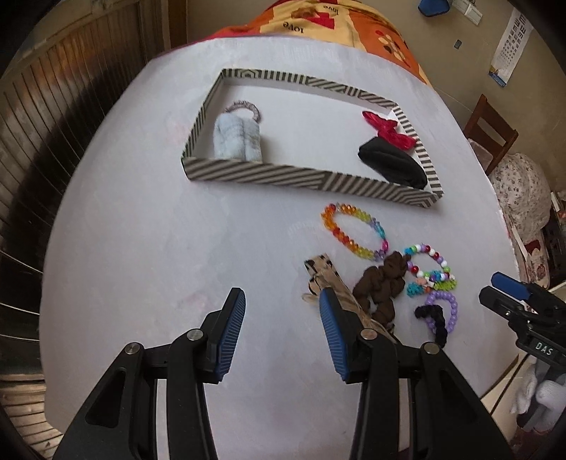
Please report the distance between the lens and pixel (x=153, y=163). 8.7 in.
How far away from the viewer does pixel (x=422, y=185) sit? 8.8 in.
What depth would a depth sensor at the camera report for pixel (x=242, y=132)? 8.3 in.
